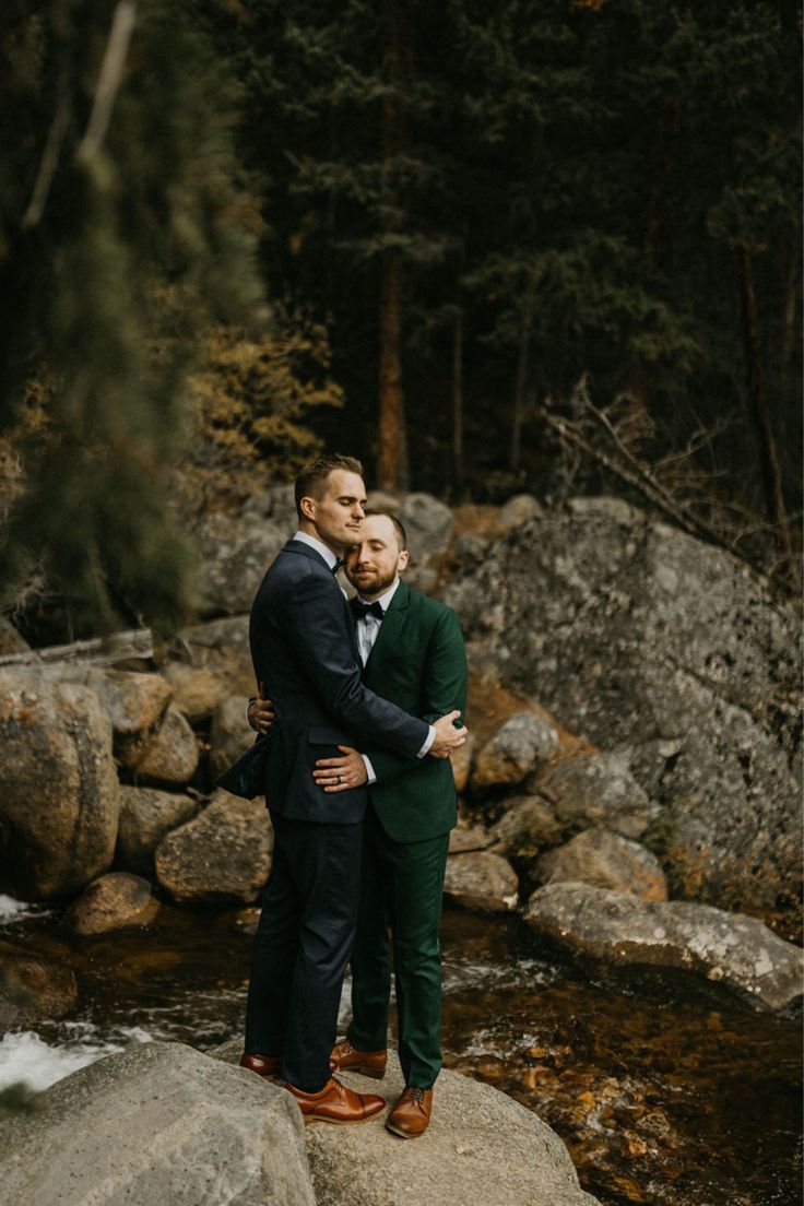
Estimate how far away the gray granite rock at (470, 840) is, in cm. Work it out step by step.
Endpoints: (449, 842), (492, 836)
Physical size ≈ 36.3 cm
Size in the image = √((492 − 449)² + (842 − 836)²) = 43 px
Focal length ≈ 1010 px
Depth = focal length × physical size ÷ size in the image = 1010 × 36.3 ÷ 43 = 852.6 cm
